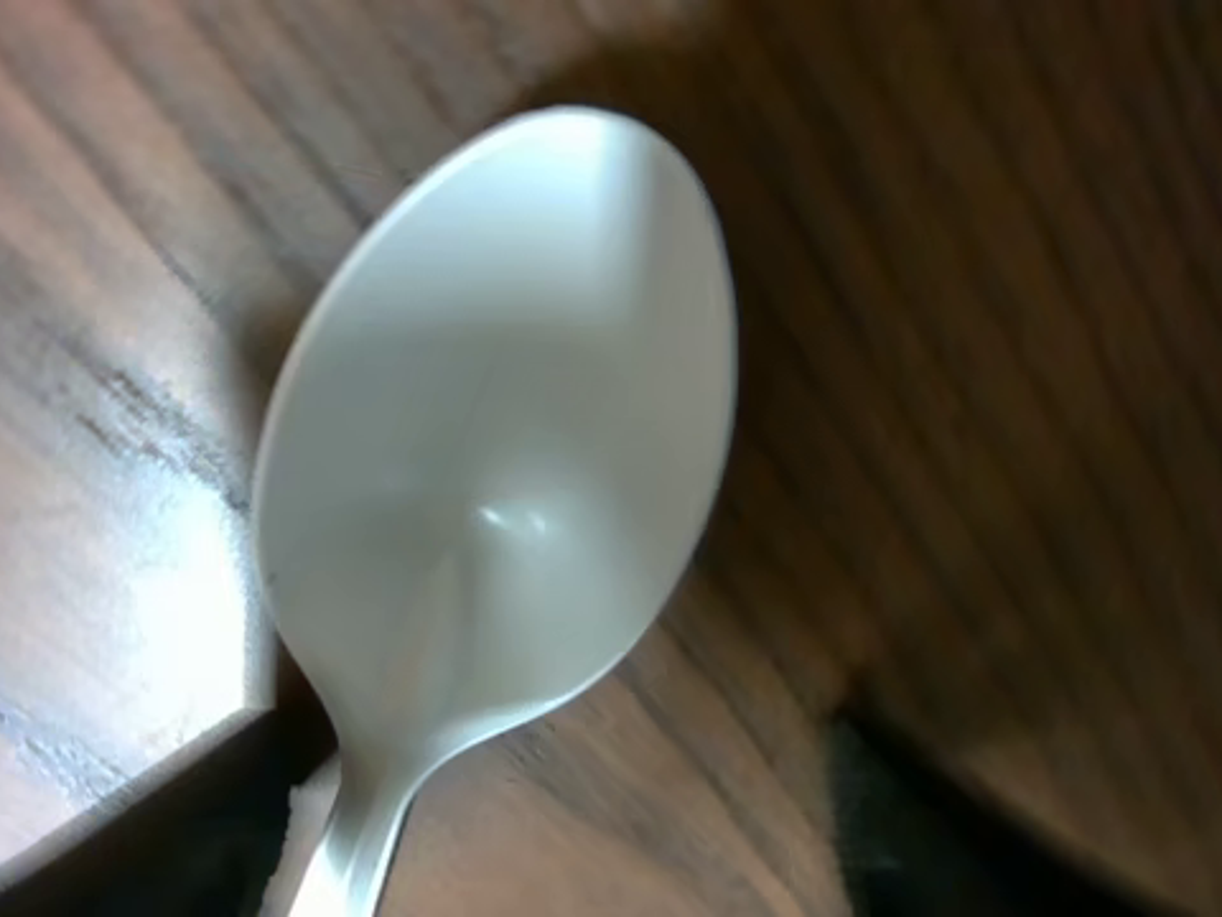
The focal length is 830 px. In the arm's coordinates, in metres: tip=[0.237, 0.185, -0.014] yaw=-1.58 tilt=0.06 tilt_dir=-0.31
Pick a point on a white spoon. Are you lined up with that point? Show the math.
White spoon: pixel (490, 459)
Going straight down, the gripper lands at: (544, 752)
Error right in the picture ≈ -0.005 m
Error up in the picture ≈ 0.039 m
Picture right, in the arm's axes = (cos(yaw), sin(yaw)) = (cos(-1.58), sin(-1.58)) = (-0.009, -1.000)
Picture up, in the arm's axes = (-sin(yaw), cos(yaw)) = (1.000, -0.009)
Move = error right * picture right + error up * picture up = -0.005 * (-0.009, -1.000) + 0.039 * (1.000, -0.009) = (0.039, 0.005) m
Goal = tip + move = (0.237, 0.185) + (0.039, 0.005) = (0.276, 0.190) m
Distance to move = sqrt(0.039^2 + 0.005^2) = 0.039 m
Lined up (within 0.02 m)? 0.039 >= 0.02, so no
